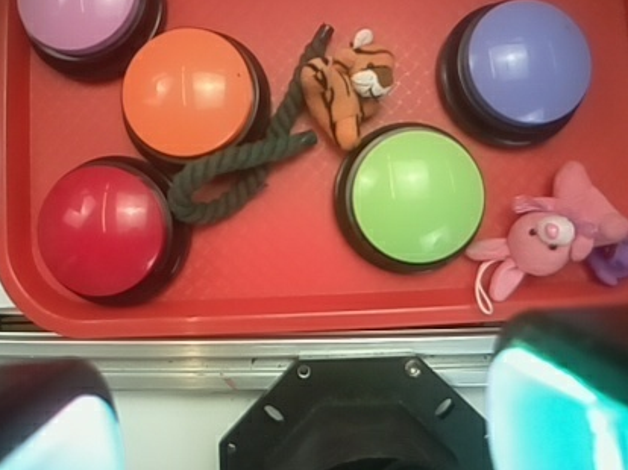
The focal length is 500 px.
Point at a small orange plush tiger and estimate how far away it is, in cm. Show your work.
Pixel: (345, 84)
Opposite edges: (315, 120), (386, 50)
Span in pixels = √((386 - 315)² + (120 - 50)²) = 100 px
True span ≈ 5.5 cm
Depth = focal length × true span / span in pixels = 500 × 5.5 / 100 = 27.5 cm
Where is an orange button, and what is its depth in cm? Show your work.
Pixel: (190, 87)
Opposite edges: (123, 93), (255, 93)
Span in pixels = 255 - 123 = 132 px
True span ≈ 7.2 cm
Depth = focal length × true span / span in pixels = 500 × 7.2 / 132 = 27.3 cm
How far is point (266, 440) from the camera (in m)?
0.260
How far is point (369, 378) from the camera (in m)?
0.267
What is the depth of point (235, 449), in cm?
26.1
